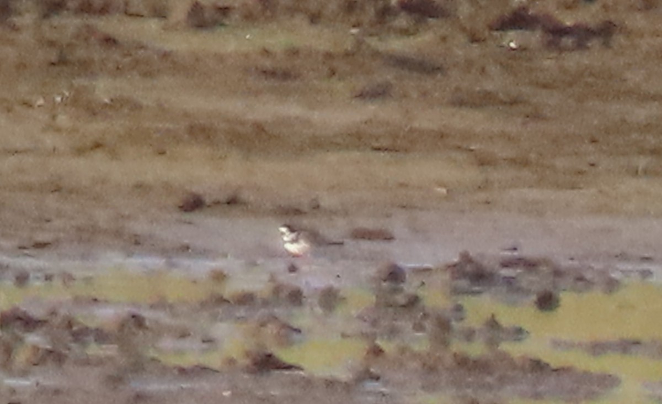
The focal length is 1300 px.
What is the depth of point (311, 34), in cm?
349.9
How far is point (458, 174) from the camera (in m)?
3.601
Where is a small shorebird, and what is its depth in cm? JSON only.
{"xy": [302, 240], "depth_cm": 370.4}
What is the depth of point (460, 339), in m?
3.737
